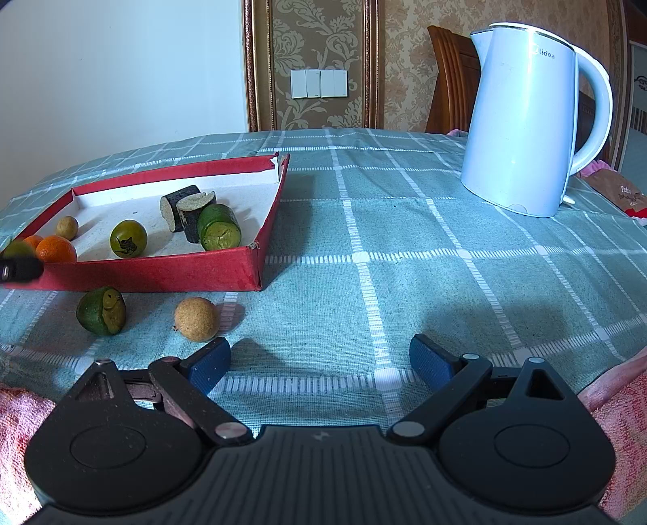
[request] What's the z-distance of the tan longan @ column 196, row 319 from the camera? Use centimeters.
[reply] Seen from the camera, the tan longan @ column 196, row 319 lies at a depth of 15.0 cm.
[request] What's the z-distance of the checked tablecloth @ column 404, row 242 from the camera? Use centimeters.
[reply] Seen from the camera, the checked tablecloth @ column 404, row 242 lies at a depth of 24.1 cm.
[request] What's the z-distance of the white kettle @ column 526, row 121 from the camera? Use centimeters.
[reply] Seen from the camera, the white kettle @ column 526, row 121 lies at a depth of 24.7 cm.
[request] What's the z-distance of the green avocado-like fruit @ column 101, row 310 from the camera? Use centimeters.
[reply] Seen from the camera, the green avocado-like fruit @ column 101, row 310 lies at a depth of 14.6 cm.
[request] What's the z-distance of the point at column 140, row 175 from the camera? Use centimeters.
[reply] Seen from the camera, the point at column 140, row 175 lies at a depth of 31.9 cm.
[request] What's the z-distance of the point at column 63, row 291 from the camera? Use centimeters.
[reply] Seen from the camera, the point at column 63, row 291 lies at a depth of 19.3 cm.
